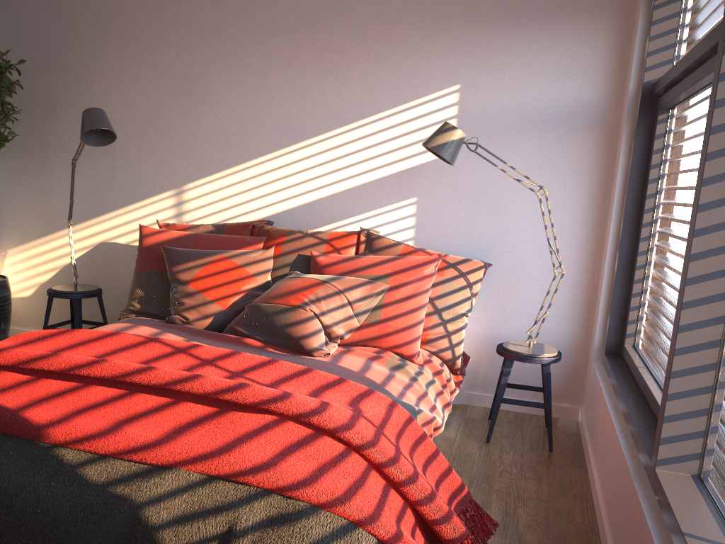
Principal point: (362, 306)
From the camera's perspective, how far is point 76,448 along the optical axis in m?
1.90

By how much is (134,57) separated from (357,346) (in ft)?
8.18

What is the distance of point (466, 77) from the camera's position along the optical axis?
11.6 feet

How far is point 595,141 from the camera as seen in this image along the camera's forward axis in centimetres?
341

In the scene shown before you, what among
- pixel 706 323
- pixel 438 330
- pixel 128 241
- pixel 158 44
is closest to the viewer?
pixel 706 323

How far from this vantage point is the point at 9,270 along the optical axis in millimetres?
4583

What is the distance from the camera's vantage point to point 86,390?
2123 millimetres

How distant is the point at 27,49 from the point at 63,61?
0.95ft

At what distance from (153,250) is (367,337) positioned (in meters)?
1.38

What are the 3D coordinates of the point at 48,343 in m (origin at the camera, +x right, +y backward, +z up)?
(-1.26, -2.51, -0.15)

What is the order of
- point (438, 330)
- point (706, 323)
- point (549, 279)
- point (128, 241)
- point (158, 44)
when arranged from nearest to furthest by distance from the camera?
point (706, 323), point (438, 330), point (549, 279), point (158, 44), point (128, 241)

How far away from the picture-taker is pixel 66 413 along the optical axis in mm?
2007

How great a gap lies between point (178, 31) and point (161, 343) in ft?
7.94

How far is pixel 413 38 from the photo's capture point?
11.7 ft

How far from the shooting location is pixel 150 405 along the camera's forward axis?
2.05 meters

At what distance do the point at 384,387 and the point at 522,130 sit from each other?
5.84 feet

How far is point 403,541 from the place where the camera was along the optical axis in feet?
5.54

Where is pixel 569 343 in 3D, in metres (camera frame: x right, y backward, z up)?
(1.20, -3.63, -0.21)

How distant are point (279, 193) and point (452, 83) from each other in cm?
123

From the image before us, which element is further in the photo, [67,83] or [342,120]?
[67,83]

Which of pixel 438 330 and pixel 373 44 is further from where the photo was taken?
pixel 373 44

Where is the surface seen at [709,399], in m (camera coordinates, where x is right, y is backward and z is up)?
(1.03, -1.87, -0.28)

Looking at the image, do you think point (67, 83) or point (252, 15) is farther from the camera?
point (67, 83)
